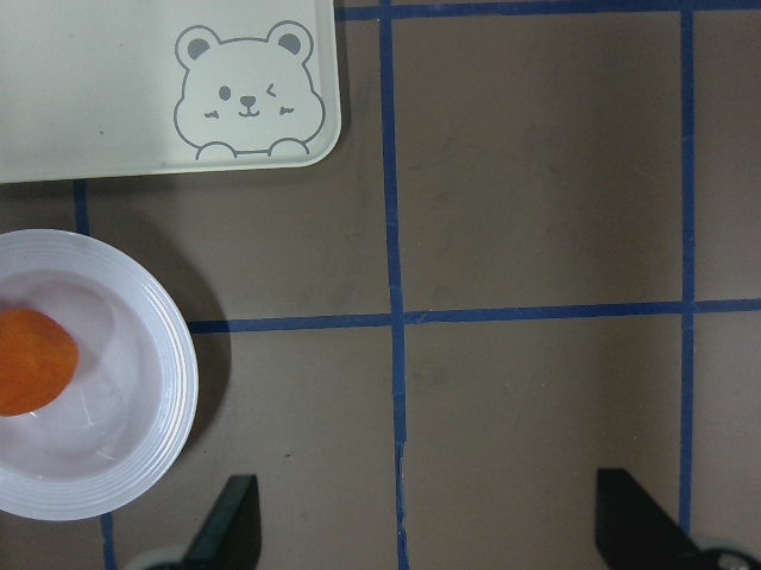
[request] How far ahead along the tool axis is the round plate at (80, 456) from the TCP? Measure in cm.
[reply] Roughly 27.3 cm.
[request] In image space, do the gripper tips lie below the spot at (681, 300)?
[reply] Yes.
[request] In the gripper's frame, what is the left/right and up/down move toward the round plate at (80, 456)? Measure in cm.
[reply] Go 25.7 cm left and 11.2 cm down.
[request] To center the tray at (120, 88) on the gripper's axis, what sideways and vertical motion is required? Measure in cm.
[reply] You'd move 21.6 cm left and 17.9 cm up.
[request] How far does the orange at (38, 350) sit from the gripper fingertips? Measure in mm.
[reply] The gap is 361 mm.
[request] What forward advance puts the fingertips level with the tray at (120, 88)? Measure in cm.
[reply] Approx. 28.8 cm.
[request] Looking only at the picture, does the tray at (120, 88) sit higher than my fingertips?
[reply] Yes.
